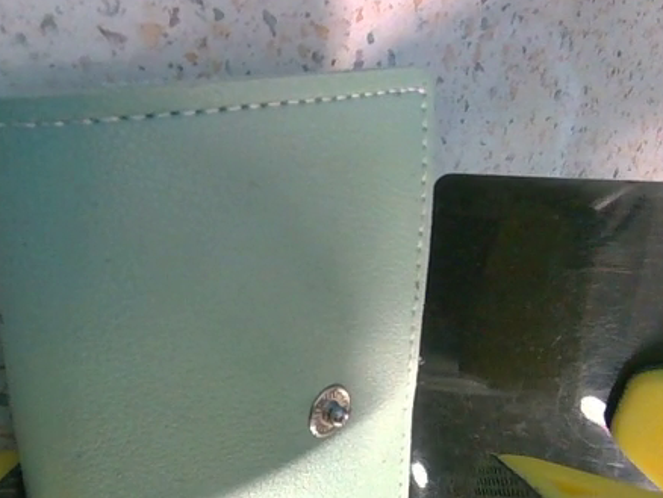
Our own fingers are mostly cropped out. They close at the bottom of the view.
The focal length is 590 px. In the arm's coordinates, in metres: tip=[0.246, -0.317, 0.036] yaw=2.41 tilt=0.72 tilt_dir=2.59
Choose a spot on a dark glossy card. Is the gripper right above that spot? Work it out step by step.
Dark glossy card: at (529, 297)
Where the gripper would land: (263, 483)
Error right in the picture: about 0.049 m
Error up in the picture: about 0.024 m
Picture right, in the arm's axes = (cos(yaw), sin(yaw)) = (cos(2.41), sin(2.41)) = (-0.744, 0.668)
Picture up, in the arm's axes = (-sin(yaw), cos(yaw)) = (-0.668, -0.744)
Move = error right * picture right + error up * picture up = 0.049 * (-0.744, 0.668) + 0.024 * (-0.668, -0.744) = (-0.052, 0.015) m
New position = tip + move = (0.246, -0.317) + (-0.052, 0.015) = (0.194, -0.302) m
Length of the move = sqrt((-0.052)^2 + 0.015^2) = 0.054 m
Lined up (within 0.02 m)? 0.054 >= 0.02, so no
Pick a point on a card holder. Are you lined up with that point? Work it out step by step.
Card holder: at (197, 330)
Where the gripper would land: (263, 483)
Error right in the picture: about -0.009 m
Error up in the picture: about 0.030 m
Picture right, in the arm's axes = (cos(yaw), sin(yaw)) = (cos(2.41), sin(2.41)) = (-0.744, 0.668)
Picture up, in the arm's axes = (-sin(yaw), cos(yaw)) = (-0.668, -0.744)
Move = error right * picture right + error up * picture up = -0.009 * (-0.744, 0.668) + 0.030 * (-0.668, -0.744) = (-0.013, -0.028) m
New position = tip + move = (0.246, -0.317) + (-0.013, -0.028) = (0.233, -0.345) m
Length of the move = sqrt((-0.013)^2 + (-0.028)^2) = 0.031 m
Lined up (within 0.02 m)? 0.031 >= 0.02, so no
